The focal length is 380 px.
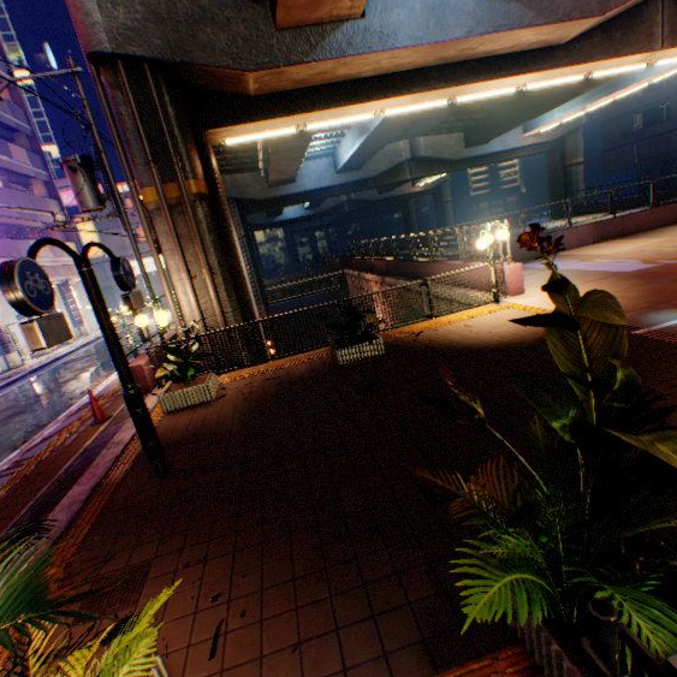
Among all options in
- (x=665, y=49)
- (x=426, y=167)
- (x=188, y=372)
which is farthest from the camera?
(x=426, y=167)

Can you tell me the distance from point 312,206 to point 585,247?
40.7 m

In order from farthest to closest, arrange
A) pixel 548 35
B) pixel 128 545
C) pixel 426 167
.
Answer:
1. pixel 426 167
2. pixel 548 35
3. pixel 128 545

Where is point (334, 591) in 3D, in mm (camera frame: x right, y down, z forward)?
(-29, 2094, 3180)

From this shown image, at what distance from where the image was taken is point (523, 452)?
4.36 meters

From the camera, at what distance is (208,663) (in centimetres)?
283

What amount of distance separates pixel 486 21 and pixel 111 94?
30.7 ft

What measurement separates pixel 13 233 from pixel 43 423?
22.1 meters

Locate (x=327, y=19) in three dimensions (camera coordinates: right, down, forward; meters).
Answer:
(-0.25, -7.48, 9.08)

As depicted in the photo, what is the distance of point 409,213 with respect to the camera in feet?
244

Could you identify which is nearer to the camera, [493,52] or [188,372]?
[188,372]

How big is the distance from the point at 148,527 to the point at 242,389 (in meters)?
4.28

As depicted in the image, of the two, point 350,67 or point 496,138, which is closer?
point 350,67

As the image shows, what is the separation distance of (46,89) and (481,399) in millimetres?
80405

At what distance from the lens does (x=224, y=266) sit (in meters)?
10.6

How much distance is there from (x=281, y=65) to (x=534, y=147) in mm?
33690

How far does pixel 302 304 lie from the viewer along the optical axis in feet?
213

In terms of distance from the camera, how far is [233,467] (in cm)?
547

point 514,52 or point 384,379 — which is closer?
point 384,379

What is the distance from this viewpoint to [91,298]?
497 centimetres

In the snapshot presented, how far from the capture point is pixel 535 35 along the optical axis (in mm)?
10435

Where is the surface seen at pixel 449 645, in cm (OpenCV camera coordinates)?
(75, 207, 258)

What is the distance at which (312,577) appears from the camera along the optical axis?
132 inches
